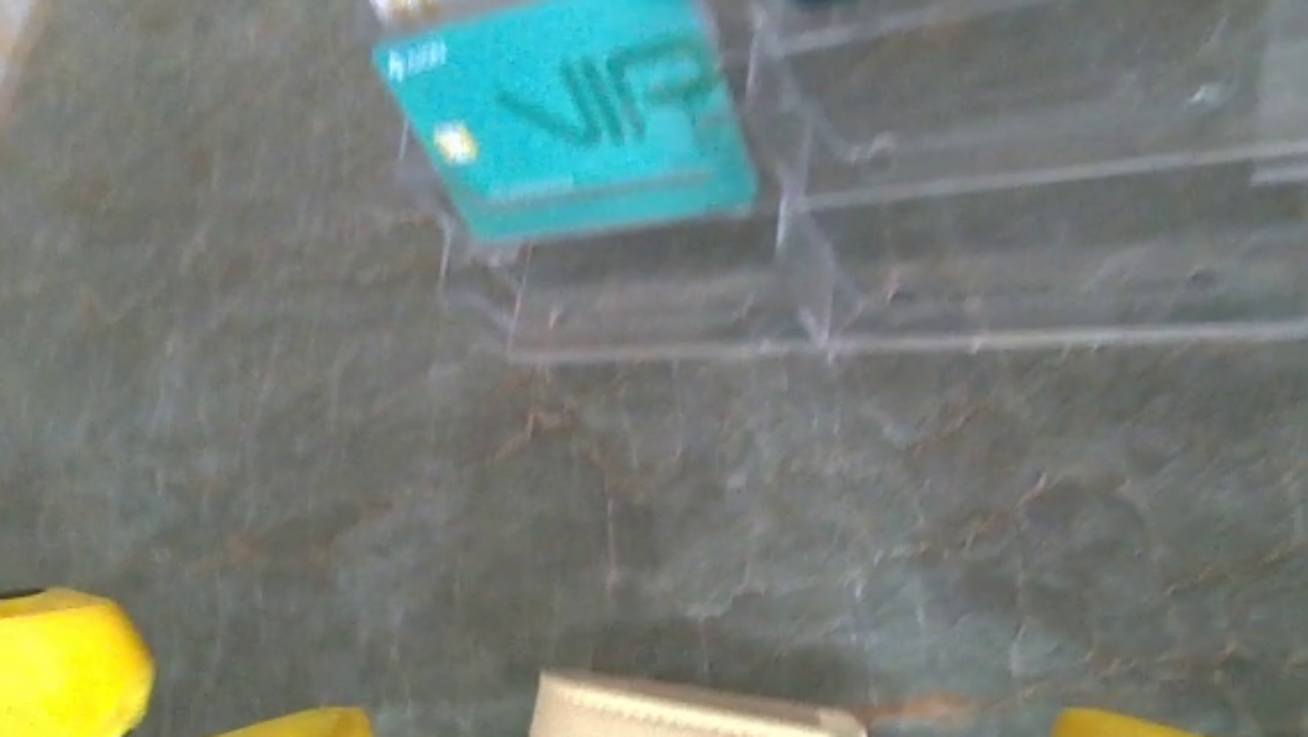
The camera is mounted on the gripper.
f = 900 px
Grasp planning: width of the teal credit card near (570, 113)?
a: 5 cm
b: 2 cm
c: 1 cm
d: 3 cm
a: 5 cm
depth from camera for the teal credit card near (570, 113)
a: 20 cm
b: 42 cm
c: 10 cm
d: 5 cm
a: 20 cm
